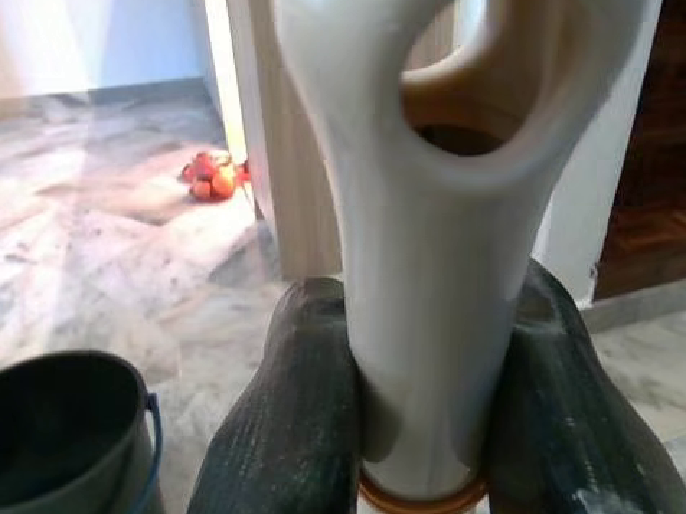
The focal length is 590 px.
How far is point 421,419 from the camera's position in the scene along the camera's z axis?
0.239 feet

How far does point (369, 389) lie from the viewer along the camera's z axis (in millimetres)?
73

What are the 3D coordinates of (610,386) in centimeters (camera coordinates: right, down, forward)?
(3.1, 1.5, 6.6)

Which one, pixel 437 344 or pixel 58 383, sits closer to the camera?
pixel 437 344

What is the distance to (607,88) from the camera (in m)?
0.065

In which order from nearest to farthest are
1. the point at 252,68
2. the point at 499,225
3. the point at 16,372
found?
the point at 499,225 < the point at 16,372 < the point at 252,68

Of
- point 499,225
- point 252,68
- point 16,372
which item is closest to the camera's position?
point 499,225

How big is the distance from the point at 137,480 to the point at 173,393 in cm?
39.6

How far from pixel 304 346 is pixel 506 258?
26 mm

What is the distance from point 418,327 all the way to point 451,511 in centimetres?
4.0

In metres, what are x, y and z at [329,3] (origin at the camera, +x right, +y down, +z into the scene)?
(-0.001, -0.026, 0.061)

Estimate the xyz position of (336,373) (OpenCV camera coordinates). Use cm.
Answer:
(-0.1, 1.3, 6.7)

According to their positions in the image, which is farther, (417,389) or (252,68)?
(252,68)

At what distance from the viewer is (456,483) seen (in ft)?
0.273

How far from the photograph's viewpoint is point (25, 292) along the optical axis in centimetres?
157.7

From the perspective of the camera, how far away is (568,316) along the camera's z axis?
0.262 ft

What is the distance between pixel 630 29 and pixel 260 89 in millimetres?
1289

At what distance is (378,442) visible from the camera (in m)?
0.079

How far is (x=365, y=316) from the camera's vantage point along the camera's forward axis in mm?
67

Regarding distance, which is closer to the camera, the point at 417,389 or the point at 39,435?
the point at 417,389

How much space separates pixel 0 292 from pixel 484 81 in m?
1.773

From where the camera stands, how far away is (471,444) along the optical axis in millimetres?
78

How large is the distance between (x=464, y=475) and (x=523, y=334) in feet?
0.080
